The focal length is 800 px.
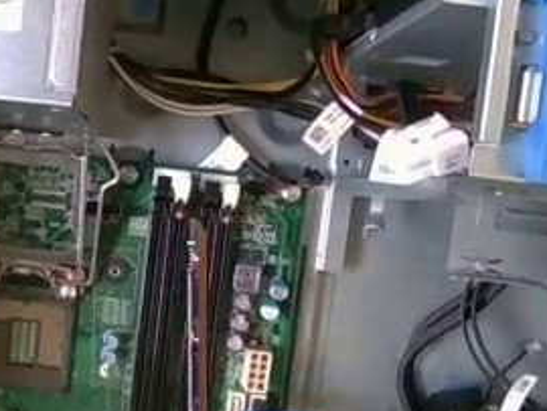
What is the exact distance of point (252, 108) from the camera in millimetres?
358

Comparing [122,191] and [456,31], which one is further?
[122,191]

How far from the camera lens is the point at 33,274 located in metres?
0.343

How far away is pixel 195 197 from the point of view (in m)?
0.349

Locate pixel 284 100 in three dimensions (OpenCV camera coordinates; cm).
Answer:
(0.4, -4.6, 35.7)

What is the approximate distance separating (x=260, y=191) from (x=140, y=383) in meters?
0.100

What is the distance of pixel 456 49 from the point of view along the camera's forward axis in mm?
285

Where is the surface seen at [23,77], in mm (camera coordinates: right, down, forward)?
(-66, -34, 205)

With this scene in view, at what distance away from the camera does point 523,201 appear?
13.11 inches

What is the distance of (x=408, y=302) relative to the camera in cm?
38.9

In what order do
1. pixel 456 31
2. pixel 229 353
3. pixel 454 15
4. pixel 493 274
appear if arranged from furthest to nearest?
pixel 229 353
pixel 493 274
pixel 456 31
pixel 454 15

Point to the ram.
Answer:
(197,363)

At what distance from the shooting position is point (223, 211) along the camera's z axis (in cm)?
34.6

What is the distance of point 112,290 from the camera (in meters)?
0.351

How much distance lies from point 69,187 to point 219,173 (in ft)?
0.218

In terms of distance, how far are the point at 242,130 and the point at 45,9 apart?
6.66 inches

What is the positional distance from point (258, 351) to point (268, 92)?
11.4 cm
